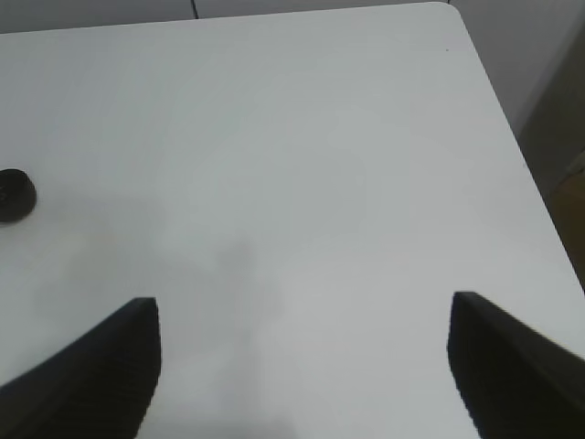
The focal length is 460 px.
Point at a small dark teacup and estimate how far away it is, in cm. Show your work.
Position in the image: (15, 196)
Endpoints: (18, 169), (18, 220)
Size in the image = 220 − 169 = 51 px
Physical size ≈ 4.7 cm
Depth = focal length × physical size ÷ size in the image = 460 × 4.7 ÷ 51 = 42.4 cm
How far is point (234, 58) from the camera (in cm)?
56.9
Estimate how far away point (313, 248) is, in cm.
40.4
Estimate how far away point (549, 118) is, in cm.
93.3
